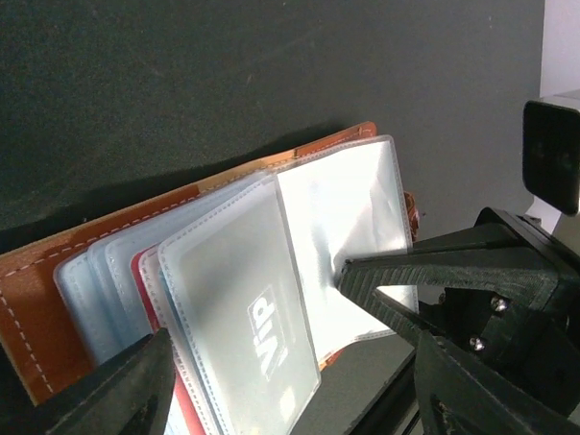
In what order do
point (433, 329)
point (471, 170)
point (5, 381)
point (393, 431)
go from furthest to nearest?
point (471, 170) > point (393, 431) > point (433, 329) > point (5, 381)

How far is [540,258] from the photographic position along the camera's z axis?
147 mm

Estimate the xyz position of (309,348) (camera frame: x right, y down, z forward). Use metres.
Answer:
(0.008, 0.053, 0.152)

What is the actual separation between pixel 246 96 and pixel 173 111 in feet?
0.098

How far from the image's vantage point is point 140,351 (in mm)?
79

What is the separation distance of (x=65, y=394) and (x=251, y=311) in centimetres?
6.2

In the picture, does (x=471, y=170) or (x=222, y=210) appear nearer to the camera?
(x=222, y=210)

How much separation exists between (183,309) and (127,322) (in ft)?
0.046

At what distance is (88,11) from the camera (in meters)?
0.092

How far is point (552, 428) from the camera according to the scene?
0.053 metres

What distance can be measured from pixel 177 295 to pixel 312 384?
86mm

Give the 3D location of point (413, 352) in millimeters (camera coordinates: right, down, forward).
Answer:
(88, 96, 265)

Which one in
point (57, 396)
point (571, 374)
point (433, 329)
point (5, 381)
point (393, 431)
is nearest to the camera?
point (57, 396)

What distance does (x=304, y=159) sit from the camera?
0.474 ft

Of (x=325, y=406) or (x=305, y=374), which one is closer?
(x=305, y=374)

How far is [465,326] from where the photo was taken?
0.548 ft

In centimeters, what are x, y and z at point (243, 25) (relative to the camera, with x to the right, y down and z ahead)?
(-1.6, -6.5, 12.8)

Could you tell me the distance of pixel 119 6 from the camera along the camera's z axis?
97 millimetres

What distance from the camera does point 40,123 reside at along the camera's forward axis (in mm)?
87

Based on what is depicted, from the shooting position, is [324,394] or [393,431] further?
[393,431]

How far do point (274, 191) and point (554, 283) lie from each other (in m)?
0.109

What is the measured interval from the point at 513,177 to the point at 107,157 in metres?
0.470

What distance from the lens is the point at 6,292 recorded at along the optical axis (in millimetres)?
81
